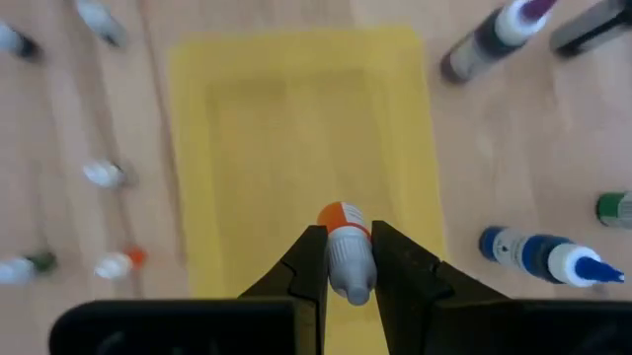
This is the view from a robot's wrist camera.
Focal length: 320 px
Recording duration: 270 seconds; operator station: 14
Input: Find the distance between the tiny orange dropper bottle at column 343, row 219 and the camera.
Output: Somewhere near 10.4 centimeters.
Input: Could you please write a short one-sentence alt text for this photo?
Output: A black gripper holds a small white and orange item above a yellow tray, with other small items scattered around it.
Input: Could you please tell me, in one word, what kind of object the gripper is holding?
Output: Bottle
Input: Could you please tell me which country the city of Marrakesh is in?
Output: Morocco
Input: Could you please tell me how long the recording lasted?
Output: The recording lasted 270 seconds.
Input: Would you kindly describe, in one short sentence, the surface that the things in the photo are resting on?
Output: They are resting on a light, wood-look surface.
